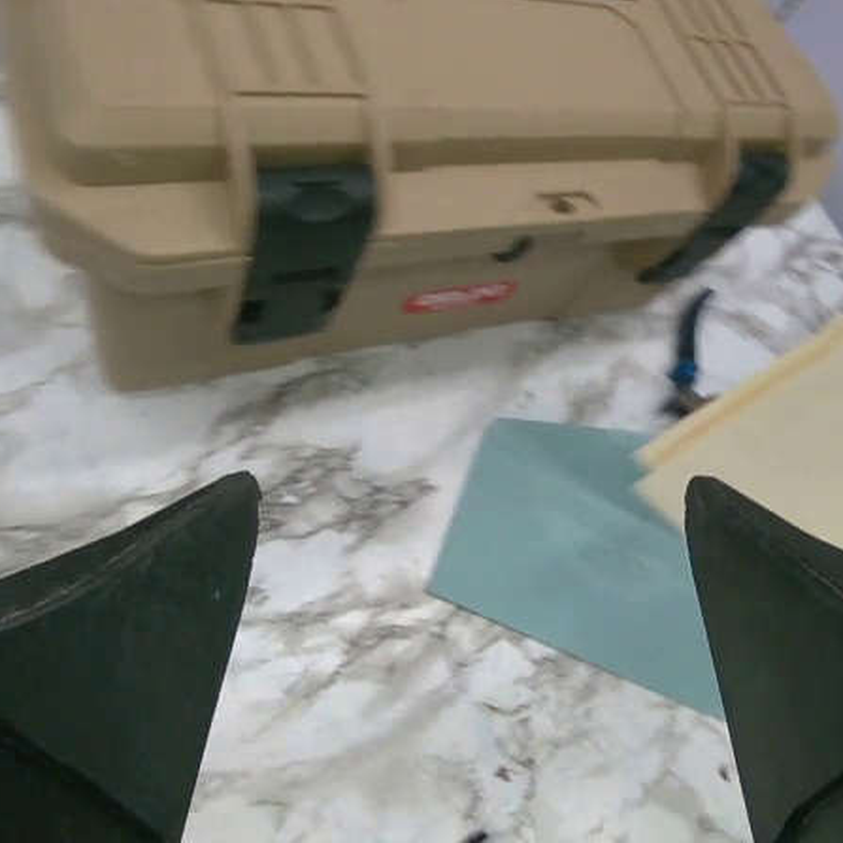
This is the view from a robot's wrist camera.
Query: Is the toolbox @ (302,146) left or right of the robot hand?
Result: Left
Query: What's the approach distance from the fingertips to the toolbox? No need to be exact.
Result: 0.17 m
